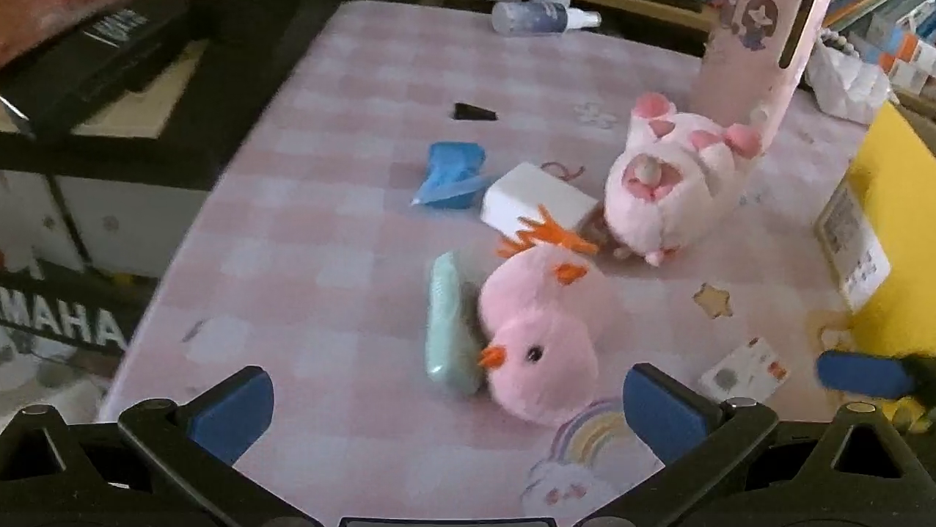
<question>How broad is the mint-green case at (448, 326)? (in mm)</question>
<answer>approx. 22 millimeters</answer>
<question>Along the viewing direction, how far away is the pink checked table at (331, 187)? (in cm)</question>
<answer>approx. 32.8 centimeters</answer>
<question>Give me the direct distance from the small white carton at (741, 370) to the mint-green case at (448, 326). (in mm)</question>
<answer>approx. 150 millimeters</answer>
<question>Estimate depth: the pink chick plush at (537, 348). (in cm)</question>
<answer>approx. 21.3 centimeters</answer>
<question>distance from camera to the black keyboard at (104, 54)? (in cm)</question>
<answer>approx. 32.5 centimeters</answer>
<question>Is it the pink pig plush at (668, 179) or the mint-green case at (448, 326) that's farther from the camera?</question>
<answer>the pink pig plush</answer>
